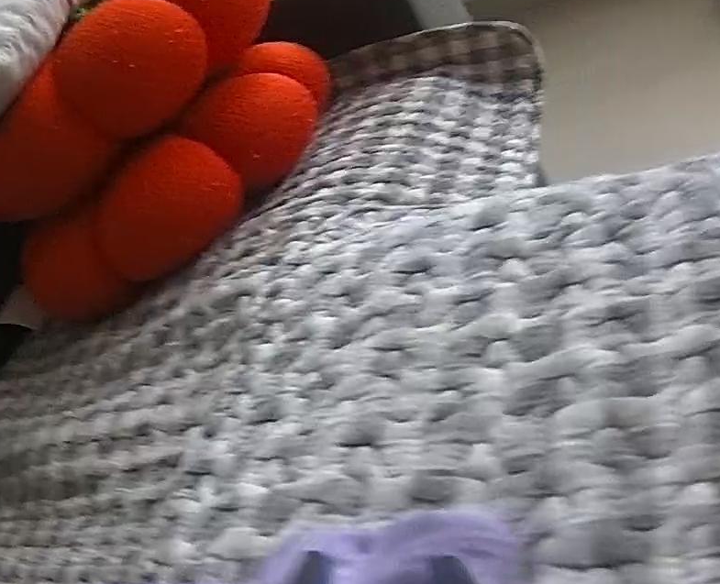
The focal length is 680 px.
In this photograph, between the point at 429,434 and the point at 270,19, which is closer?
the point at 429,434

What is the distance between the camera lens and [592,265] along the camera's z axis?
0.277 meters

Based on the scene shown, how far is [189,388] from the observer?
16.11 inches

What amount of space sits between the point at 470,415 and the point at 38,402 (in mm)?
443

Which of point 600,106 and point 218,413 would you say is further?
point 600,106

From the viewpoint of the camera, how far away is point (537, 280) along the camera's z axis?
0.287m

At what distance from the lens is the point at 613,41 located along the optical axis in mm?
1542

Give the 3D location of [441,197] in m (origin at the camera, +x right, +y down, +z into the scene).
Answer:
(0.061, -0.073, 0.516)

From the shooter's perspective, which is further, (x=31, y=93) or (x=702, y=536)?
(x=31, y=93)

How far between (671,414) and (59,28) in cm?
58.4

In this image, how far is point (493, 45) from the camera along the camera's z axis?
0.674 meters

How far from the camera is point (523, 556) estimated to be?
19.1cm

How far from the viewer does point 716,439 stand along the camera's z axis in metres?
0.184

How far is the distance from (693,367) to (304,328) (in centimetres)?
20.1

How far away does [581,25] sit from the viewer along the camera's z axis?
172.2cm

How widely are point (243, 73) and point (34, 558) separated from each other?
0.452m

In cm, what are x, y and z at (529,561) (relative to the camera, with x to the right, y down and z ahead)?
(5.1, 8.0, 18.9)

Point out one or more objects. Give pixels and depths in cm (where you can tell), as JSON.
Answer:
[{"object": "garment", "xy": [399, 576]}, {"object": "orange lumpy cushion", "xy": [149, 136], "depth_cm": 58.4}, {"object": "pale pillow", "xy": [3, 44], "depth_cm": 47.8}]
